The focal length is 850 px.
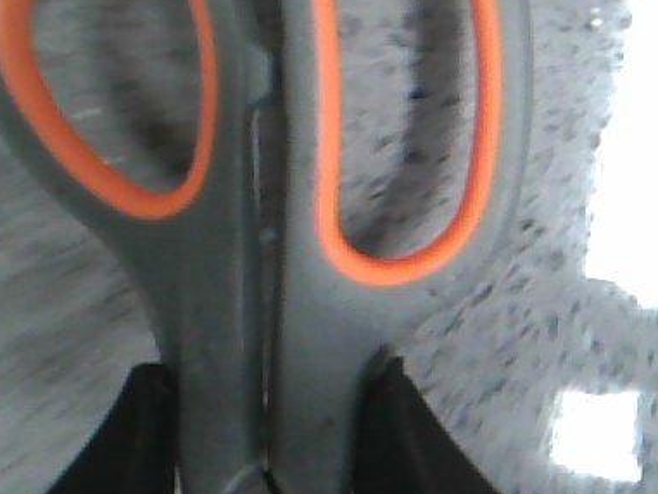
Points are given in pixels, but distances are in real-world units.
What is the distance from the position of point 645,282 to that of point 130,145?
3.32 inches

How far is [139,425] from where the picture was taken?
0.312 feet

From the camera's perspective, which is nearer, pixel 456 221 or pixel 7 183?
pixel 456 221

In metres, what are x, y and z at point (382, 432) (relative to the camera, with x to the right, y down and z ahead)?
(0.006, 0.021, 0.100)

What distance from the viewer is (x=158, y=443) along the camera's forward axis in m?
0.093

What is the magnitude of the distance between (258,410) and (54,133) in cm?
4.5

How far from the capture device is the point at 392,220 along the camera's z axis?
13.9 cm

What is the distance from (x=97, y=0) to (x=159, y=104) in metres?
0.018

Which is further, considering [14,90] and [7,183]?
[7,183]

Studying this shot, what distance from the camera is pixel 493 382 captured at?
0.474ft

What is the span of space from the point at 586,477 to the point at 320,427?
0.059 metres

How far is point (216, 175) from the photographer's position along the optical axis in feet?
0.352

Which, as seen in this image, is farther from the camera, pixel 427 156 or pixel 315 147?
pixel 427 156

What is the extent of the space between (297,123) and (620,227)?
5.9 centimetres

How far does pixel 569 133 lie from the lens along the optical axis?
0.444 ft

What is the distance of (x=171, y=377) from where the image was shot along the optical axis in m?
0.109

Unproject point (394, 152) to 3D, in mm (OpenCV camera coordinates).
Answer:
(11, -15, 137)

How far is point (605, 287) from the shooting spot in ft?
0.460

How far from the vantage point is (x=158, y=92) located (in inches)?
5.21

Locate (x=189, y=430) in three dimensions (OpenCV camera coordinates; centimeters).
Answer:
(-1.8, 2.3, 10.9)
